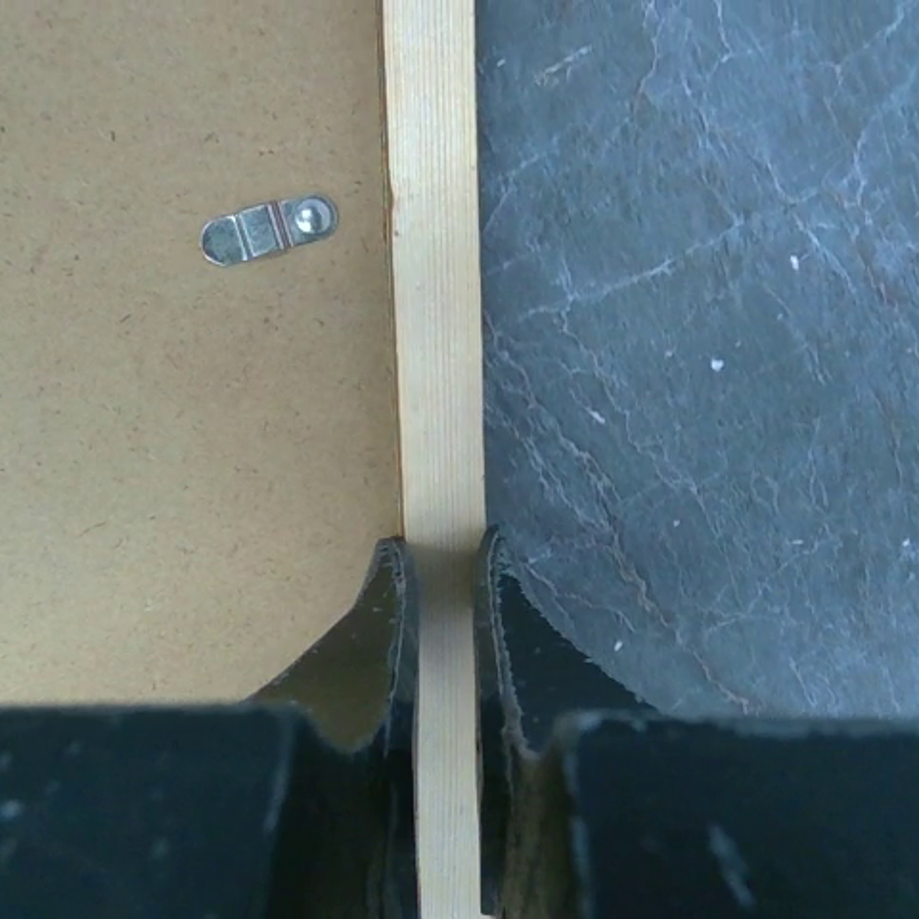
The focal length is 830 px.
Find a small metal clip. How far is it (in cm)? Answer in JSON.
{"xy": [259, 230], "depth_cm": 14.0}
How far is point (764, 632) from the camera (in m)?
0.184
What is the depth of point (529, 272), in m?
0.158
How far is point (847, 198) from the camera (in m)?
0.167
